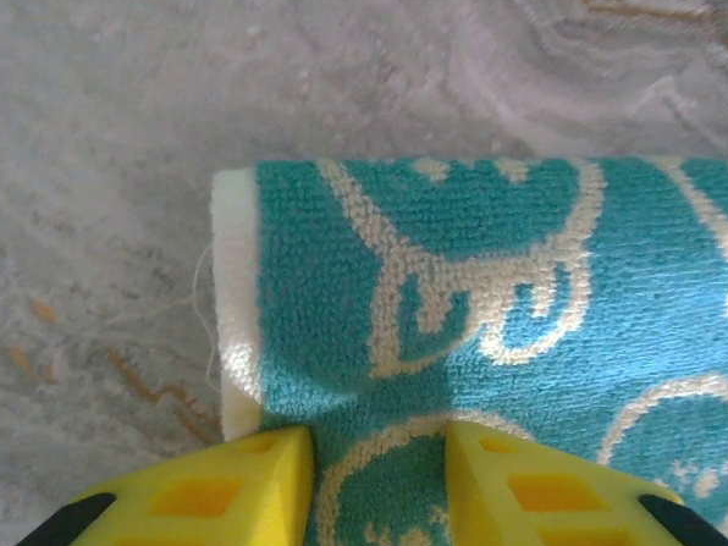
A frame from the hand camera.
pixel column 17, row 216 depth (from camera): 7.6 centimetres
nearer item, pixel column 194, row 56 vs pixel column 572, row 125: pixel column 194, row 56
pixel column 225, row 288 range from camera: 7.8 centimetres
pixel column 72, row 467 depth from viewpoint: 8.4 centimetres
sensor-to-pixel column 458, row 439 distance: 8.0 centimetres
camera range to pixel column 196, row 435: 9.0 centimetres
pixel column 572, row 125–pixel column 17, row 216 distance: 10.6 centimetres
